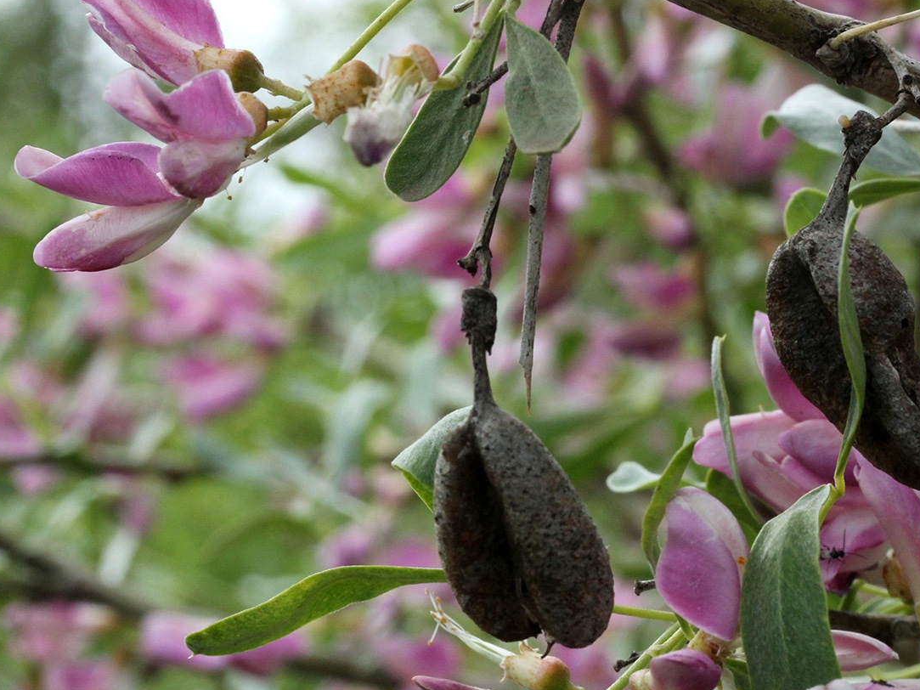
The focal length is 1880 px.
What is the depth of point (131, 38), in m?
0.147
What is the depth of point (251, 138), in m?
0.146
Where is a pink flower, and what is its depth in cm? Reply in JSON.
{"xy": [115, 190], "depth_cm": 14.7}
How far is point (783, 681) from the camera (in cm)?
14.2
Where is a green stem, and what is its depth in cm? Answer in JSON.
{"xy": [374, 28], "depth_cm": 14.7}
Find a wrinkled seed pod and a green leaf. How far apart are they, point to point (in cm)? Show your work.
Wrinkled seed pod: at (547, 531), depth ~ 13.9 cm
Green leaf: at (303, 605), depth ~ 16.0 cm
Offset in the image plane ~ 2.2 cm
Depth offset = 16.0 - 13.9 = 2.1 cm
Total distance = sqrt(offset in the image plane**2 + depth offset**2) = sqrt(2.2**2 + 2.1**2) = 3.0 cm
